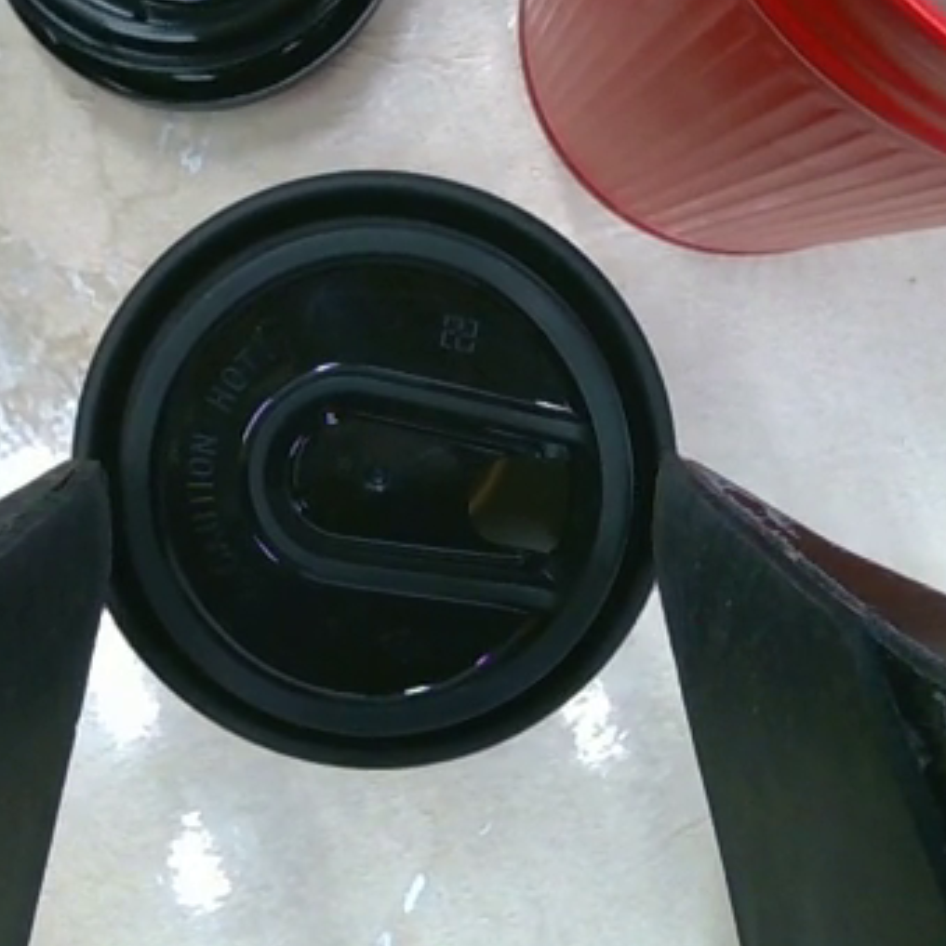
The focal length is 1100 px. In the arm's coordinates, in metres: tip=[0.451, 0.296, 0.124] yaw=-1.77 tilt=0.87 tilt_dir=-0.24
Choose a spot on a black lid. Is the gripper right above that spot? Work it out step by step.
Black lid: pixel (378, 425)
Spot straight below the gripper: (379, 480)
Error right in the image ≈ 0.000 m
Error up in the image ≈ 0.008 m
Image right, in the arm's axes = (cos(yaw), sin(yaw)) = (cos(-1.77), sin(-1.77)) = (-0.198, -0.980)
Image up, in the arm's axes = (-sin(yaw), cos(yaw)) = (0.980, -0.198)
Move = error right × image right + error up × image up = 0.000 × (-0.198, -0.980) + 0.008 × (0.980, -0.198) = (0.008, -0.002) m
Target = tip + move = (0.451, 0.296) + (0.008, -0.002) = (0.459, 0.294) m
Length of the move = √(0.008² + (-0.002)²) = 0.008 m
Lined up (within 0.02 m)? 0.008 < 0.02, so yes
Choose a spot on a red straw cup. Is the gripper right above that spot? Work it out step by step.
Red straw cup: pixel (743, 82)
Spot straight below the gripper: (379, 480)
Error right in the image ≈ 0.047 m
Error up in the image ≈ 0.053 m
Image right, in the arm's axes = (cos(yaw), sin(yaw)) = (cos(-1.77), sin(-1.77)) = (-0.198, -0.980)
Image up, in the arm's axes = (-sin(yaw), cos(yaw)) = (0.980, -0.198)
Move = error right × image right + error up × image up = 0.047 × (-0.198, -0.980) + 0.053 × (0.980, -0.198) = (0.043, -0.057) m
Target = tip + move = (0.451, 0.296) + (0.043, -0.057) = (0.494, 0.239) m
Length of the move = √(0.043² + (-0.057)²) = 0.071 m
Lined up (within 0.02 m)? 0.071 ≥ 0.02, so no
